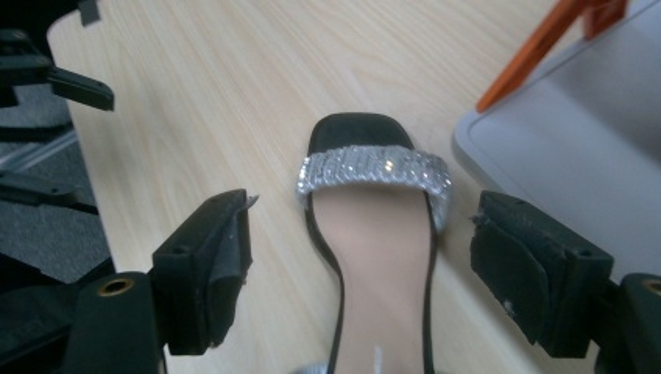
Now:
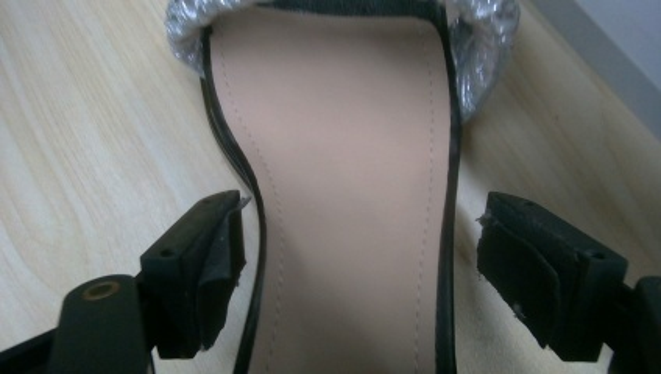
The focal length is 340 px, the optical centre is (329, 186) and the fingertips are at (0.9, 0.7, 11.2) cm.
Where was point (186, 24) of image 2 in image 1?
[307, 189]
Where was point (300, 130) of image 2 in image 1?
[355, 235]
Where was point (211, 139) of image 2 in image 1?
[307, 240]
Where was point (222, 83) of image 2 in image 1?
[318, 213]
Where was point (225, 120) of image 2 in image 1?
[316, 231]
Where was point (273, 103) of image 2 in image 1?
[341, 222]
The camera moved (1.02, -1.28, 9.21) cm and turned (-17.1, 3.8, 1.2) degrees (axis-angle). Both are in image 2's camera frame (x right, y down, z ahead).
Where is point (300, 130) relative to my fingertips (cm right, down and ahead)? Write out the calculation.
In image 1: (355, 235)
Lens distortion: small
Corrected for the turn = (355, 235) rotated by (17.1, -3.8, -1.2) degrees = (332, 132)
Shift in x = 332 - 300 = 32 px
Pixels from centre = 332 - 329 = 3 px
Depth = (focal length * move right - pixels from centre * move ahead) / shift = (340 * 1.02 - 3 * 9.21) / 32 = (346.8 - 27.63) / 32 = 319.17 / 32 = 10.0 cm
Right of the camera = (x - centre x) * depth / focal length = (300 - 329) * 10.0 / 340 = -0.9 cm
Down from the camera = (y - centre y) * depth / focal length = (130 - 186) * 10.0 / 340 = -1.6 cm
From the fingertips = (right, down, depth) - fingertips = (-0.9, -1.6, 10.0) - (0.9, 0.7, 11.2) = (-1.8, -2.3, -1.2) cm
Would the fingertips close on that exact spot? no
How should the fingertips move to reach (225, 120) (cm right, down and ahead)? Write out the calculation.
In image 1: (316, 231)
Lens distortion: small
Corrected for the turn = (316, 231) rotated by (17.1, -3.8, -1.2) degrees = (293, 129)
Shift in x = 293 - 225 = 68 px
Pixels from centre = 293 - 329 = -36 px
Depth = (focal length * move right - pixels from centre * move ahead) / shift = (340 * 1.02 - (-36) * 9.21) / 68 = (346.8 - (-331.56)) / 68 = 678.36 / 68 = 10.0 cm
Right of the camera = (x - centre x) * depth / focal length = (225 - 329) * 10.0 / 340 = -3.1 cm
Down from the camera = (y - centre y) * depth / focal length = (120 - 186) * 10.0 / 340 = -1.9 cm
From the fingertips = (right, down, depth) - fingertips = (-3.1, -1.9, 10.0) - (0.9, 0.7, 11.2) = (-4.0, -2.6, -1.2) cm
Would the fingertips close on that exact spot? no
